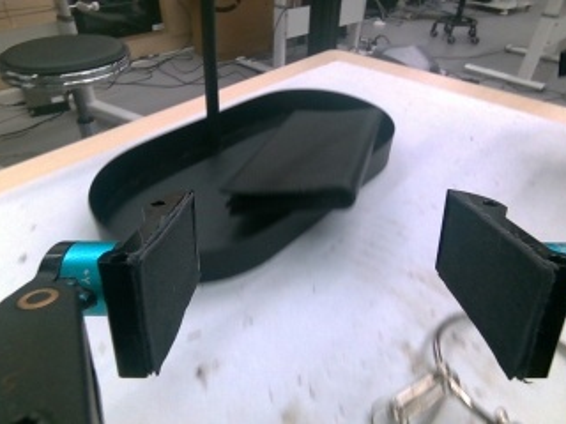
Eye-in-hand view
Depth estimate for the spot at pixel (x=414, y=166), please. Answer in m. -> 0.368
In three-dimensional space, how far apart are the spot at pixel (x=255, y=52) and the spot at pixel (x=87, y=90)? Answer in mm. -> 1255
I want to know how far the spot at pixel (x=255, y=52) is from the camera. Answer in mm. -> 2639
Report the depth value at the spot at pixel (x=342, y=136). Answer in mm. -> 325
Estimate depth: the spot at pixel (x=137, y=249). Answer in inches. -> 2.9
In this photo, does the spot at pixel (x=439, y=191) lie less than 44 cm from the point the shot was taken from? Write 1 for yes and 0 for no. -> 1
